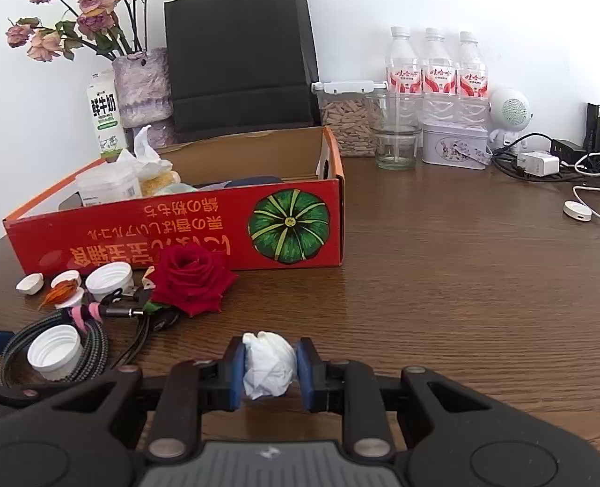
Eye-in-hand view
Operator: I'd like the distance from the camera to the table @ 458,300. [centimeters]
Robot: Depth: 22.3 cm.
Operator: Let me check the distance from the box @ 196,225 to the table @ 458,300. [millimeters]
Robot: approx 198 mm
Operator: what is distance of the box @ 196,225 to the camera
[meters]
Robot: 0.254 m from the camera.
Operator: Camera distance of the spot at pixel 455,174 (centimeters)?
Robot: The camera is 46.5 cm from the spot at pixel 455,174.
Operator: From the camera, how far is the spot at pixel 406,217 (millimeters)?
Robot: Roughly 347 mm.
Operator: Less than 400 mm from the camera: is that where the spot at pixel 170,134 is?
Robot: nope
